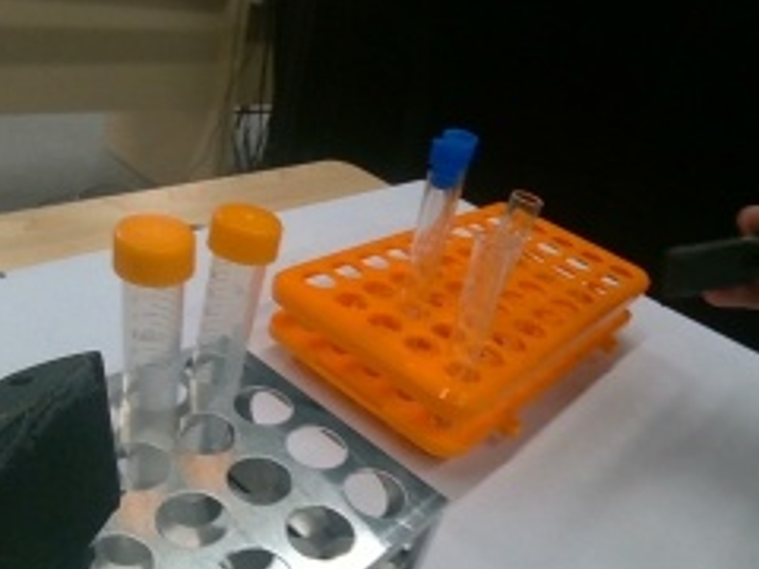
### Is the orange cap at x=153, y=238's width under 0.03 m?
yes

### What depth does the camera see the orange rack at x=371, y=346 at? (Unit: m) Answer in a sentence.
I'd estimate 0.315 m.

